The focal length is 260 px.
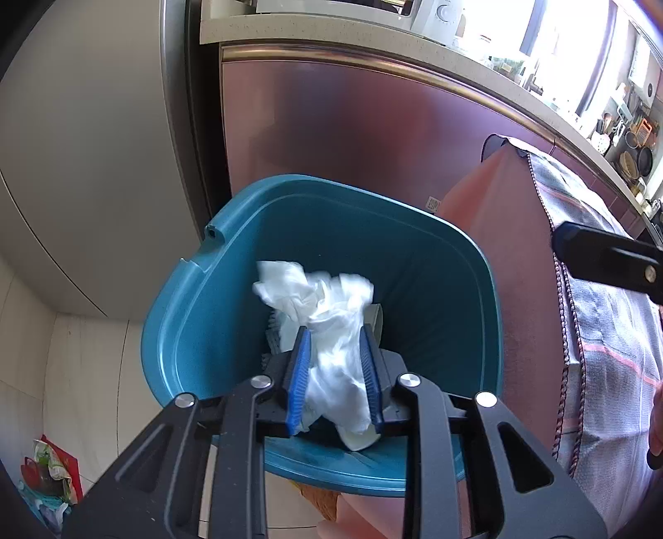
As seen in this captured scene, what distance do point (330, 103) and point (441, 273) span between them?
30.4 cm

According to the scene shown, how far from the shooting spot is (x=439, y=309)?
211mm

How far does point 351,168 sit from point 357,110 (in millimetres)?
114

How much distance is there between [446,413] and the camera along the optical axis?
0.059m

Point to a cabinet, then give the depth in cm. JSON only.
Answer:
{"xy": [332, 125], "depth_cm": 36.7}

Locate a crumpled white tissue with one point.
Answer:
[327,315]

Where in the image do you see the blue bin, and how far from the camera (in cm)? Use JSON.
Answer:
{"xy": [199, 315], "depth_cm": 13.5}

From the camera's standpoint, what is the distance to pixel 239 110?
32.4 centimetres

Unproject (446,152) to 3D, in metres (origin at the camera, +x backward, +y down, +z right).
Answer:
(-0.420, -0.220, 0.214)

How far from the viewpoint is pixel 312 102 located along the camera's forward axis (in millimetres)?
330

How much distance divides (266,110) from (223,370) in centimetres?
36.1

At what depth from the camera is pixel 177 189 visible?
1.057 feet

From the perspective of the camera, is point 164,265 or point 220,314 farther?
point 164,265

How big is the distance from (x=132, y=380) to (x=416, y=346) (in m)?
0.814

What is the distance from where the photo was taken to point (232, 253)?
161 mm

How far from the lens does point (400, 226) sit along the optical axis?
0.193 meters

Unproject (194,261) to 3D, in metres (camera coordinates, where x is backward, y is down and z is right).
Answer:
(-0.139, -0.004, -0.085)

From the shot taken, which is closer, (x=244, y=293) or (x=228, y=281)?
(x=228, y=281)

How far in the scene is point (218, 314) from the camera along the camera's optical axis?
0.158 m

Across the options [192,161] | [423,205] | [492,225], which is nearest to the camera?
[492,225]
